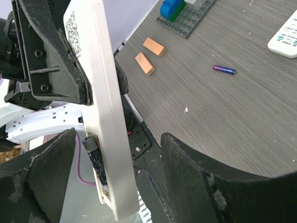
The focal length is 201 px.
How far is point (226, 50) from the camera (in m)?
0.406
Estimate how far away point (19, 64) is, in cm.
25.5
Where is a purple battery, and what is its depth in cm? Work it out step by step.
Location: (224, 69)
Edges: (212, 67), (235, 72)
Span in the image = √((235 − 212)² + (72 − 67)²) = 24 px
Real span ≈ 4.5 cm
Distance = focal length × real span ÷ span in the image = 201 × 4.5 ÷ 24 = 37.7 cm
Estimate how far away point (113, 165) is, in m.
0.129
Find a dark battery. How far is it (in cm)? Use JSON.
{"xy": [96, 160], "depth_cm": 14.2}
